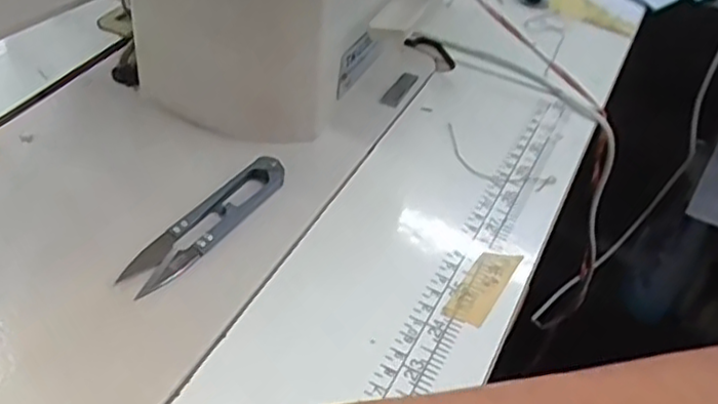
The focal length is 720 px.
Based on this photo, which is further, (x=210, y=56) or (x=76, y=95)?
(x=76, y=95)

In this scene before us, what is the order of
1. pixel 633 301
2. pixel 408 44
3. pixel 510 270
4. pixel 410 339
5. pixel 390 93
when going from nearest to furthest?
pixel 410 339, pixel 510 270, pixel 390 93, pixel 408 44, pixel 633 301

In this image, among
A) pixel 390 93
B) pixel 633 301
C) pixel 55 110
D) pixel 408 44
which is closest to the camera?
pixel 55 110

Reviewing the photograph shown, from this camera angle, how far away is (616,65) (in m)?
0.506

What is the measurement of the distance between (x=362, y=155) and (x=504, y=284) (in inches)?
4.50

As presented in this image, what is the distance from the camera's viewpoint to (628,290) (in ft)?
3.331

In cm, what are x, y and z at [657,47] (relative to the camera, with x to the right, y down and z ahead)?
(28.7, -14.8, 69.2)

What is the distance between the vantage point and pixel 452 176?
1.325 ft

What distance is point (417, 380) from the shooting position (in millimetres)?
299

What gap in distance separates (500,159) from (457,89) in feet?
0.229

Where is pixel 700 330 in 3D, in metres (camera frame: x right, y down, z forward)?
(0.508, 0.192, 1.073)

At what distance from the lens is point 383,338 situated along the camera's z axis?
0.312m

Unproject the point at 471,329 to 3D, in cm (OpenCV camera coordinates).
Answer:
(5.0, 5.7, 32.2)

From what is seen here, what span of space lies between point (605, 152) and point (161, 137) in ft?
0.905

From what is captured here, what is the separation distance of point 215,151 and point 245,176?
0.098 ft

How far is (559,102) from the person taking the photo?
461mm

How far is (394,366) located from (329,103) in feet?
0.538

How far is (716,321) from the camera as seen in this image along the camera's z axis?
105.0 cm

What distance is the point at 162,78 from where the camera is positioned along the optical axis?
0.403 meters

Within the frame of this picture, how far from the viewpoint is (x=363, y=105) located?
43.3 centimetres

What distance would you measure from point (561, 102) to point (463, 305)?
0.190 m

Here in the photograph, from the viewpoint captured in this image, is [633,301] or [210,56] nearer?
[210,56]
